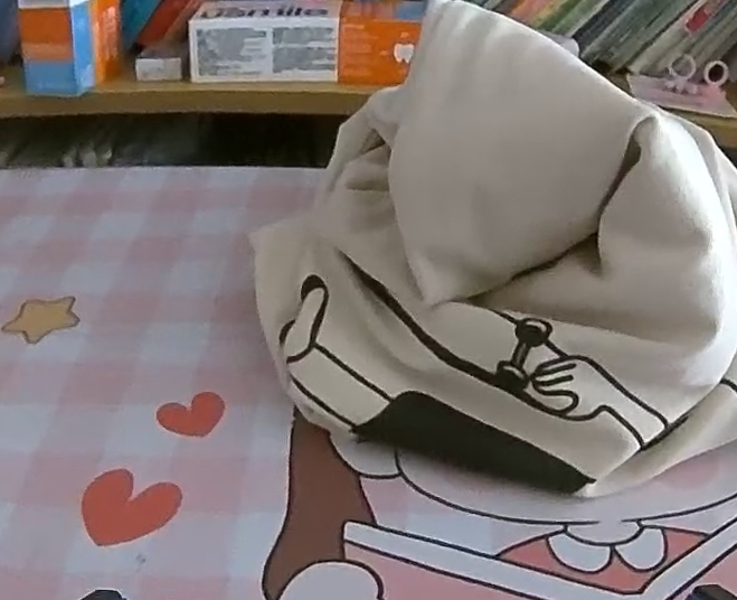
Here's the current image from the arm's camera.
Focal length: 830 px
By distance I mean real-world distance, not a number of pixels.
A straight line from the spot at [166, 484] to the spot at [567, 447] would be 5 inches long.
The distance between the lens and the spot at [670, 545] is 10 inches.
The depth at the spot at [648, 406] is 10 inches.
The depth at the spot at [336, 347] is 11 inches.
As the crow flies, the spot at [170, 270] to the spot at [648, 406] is 9 inches.
